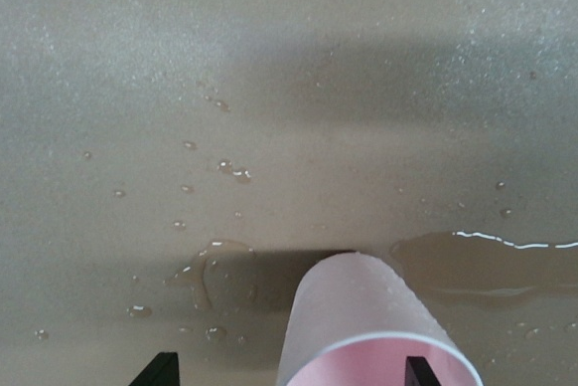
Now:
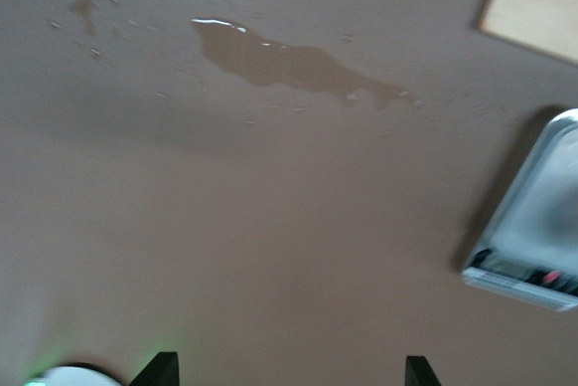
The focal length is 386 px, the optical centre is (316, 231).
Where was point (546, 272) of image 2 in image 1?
out of view
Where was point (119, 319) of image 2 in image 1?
out of view
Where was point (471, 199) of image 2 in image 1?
out of view
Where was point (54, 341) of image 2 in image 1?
out of view
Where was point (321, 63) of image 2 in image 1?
out of view
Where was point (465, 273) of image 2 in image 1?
out of view
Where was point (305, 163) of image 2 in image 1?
out of view
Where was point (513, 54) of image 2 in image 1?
out of view
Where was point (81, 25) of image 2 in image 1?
[192, 299]
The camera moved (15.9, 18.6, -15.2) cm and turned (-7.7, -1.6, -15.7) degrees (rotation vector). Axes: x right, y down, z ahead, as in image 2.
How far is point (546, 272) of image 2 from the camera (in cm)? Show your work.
In image 1: out of view, so can't triangulate
Estimated depth ≈ 42.1 cm
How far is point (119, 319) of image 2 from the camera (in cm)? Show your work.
In image 1: out of view, so can't triangulate
Estimated depth ≈ 56.0 cm
